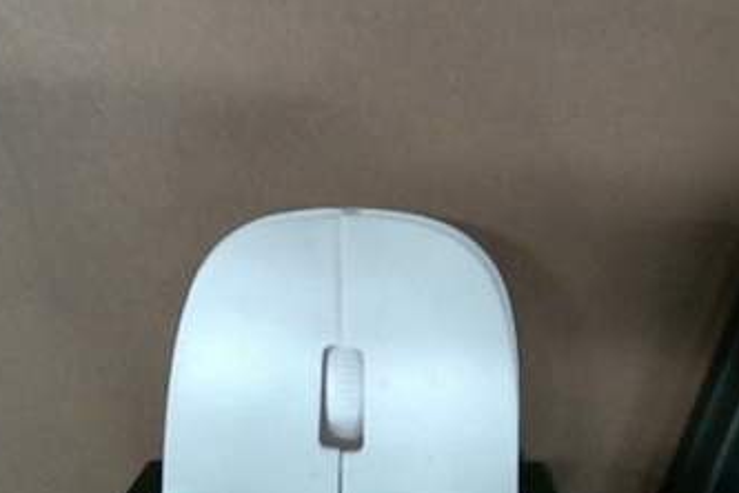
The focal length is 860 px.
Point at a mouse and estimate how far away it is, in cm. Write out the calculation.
Location: (340, 456)
Endpoints: (165, 474), (515, 474)
Size in the image = 515 - 165 = 350 px
Actual size ≈ 5.4 cm
Depth = focal length · actual size / size in the image = 860 · 5.4 / 350 = 13.3 cm
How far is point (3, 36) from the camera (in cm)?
14.6
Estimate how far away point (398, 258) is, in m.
0.13
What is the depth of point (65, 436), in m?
0.15
